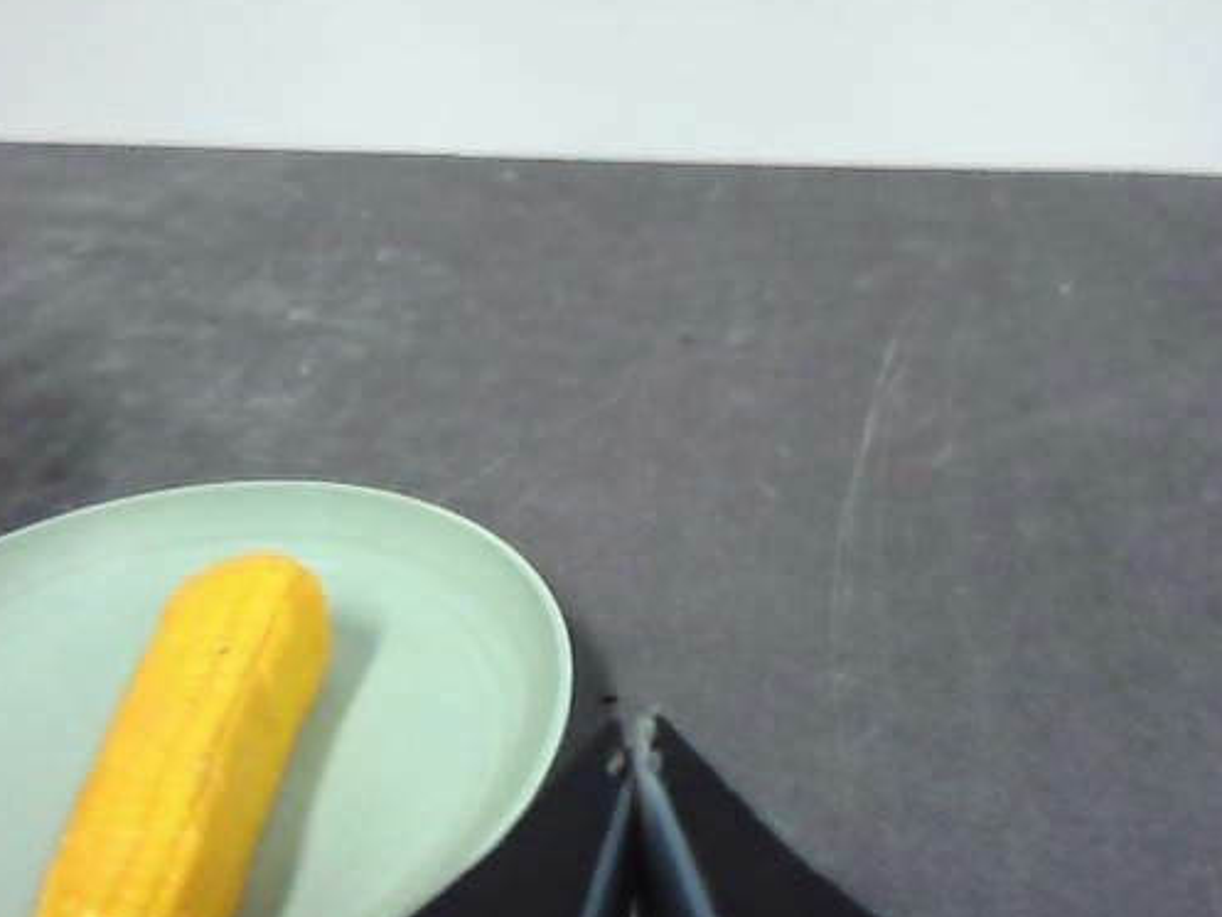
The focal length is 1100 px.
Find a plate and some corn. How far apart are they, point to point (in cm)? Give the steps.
Plate: at (458, 682), depth ~ 31.1 cm
Corn: at (185, 758), depth ~ 24.1 cm
Difference across the image ~ 4.8 cm
Depth difference = 31.1 - 24.1 = 7.0 cm
Distance = sqrt(difference across the image**2 + depth difference**2) = sqrt(4.8**2 + 7.0**2) = 8.5 cm
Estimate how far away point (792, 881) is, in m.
0.091
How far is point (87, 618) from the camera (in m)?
0.333
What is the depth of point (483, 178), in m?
0.724
